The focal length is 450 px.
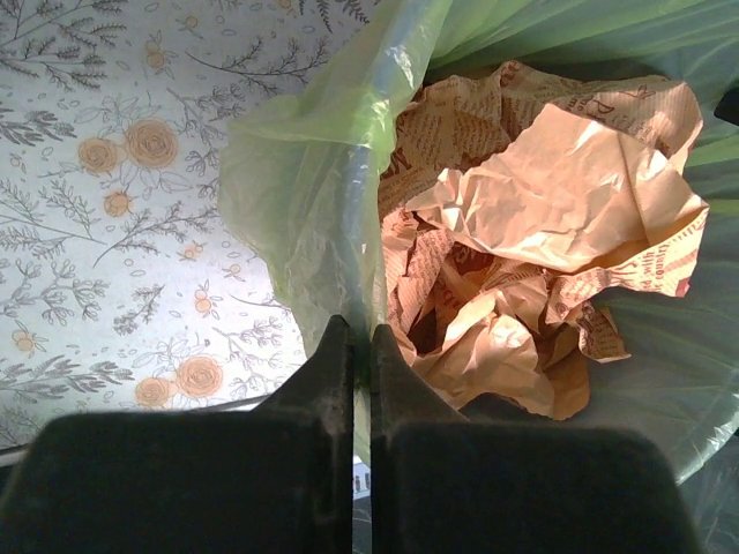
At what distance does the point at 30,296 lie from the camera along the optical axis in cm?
35.7

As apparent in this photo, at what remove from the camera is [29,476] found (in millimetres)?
32

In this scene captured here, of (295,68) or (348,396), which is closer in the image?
(348,396)

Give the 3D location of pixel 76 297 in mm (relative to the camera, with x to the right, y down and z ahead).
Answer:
(-241, 9, 368)

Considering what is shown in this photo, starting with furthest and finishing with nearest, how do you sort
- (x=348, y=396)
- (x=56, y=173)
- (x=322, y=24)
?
(x=322, y=24) > (x=56, y=173) > (x=348, y=396)

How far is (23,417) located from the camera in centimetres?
36.8

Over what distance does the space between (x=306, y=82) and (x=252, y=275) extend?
0.578 feet

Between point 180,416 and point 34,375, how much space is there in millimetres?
426

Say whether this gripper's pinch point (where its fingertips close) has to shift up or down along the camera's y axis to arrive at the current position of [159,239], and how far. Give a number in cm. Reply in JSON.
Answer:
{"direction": "up", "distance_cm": 5.5}

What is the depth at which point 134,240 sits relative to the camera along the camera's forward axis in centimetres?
37.4

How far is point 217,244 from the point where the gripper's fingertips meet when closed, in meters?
0.282

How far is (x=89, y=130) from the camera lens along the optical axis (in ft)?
1.154

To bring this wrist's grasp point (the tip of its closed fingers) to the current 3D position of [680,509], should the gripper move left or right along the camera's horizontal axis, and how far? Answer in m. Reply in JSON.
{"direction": "right", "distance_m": 0.024}

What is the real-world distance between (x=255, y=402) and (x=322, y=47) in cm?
32.7

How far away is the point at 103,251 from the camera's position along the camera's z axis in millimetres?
368

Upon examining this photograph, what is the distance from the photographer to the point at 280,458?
0.110ft

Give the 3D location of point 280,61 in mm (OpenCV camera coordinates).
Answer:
(-76, -192, 384)

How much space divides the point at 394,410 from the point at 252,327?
1.160ft

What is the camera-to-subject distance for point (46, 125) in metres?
0.342

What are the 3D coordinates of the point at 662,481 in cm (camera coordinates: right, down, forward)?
(2.2, 1.4, 3.3)

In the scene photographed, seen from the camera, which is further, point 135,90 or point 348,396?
point 135,90

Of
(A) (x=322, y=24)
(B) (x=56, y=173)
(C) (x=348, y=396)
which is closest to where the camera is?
(C) (x=348, y=396)

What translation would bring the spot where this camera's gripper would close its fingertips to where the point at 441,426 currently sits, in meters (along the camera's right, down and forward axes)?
(0.007, -0.004, -0.114)

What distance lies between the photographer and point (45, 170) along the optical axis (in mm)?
347

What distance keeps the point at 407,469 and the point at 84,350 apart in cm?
41.8

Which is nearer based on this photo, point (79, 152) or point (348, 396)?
point (348, 396)

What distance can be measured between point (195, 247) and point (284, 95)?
15.3cm
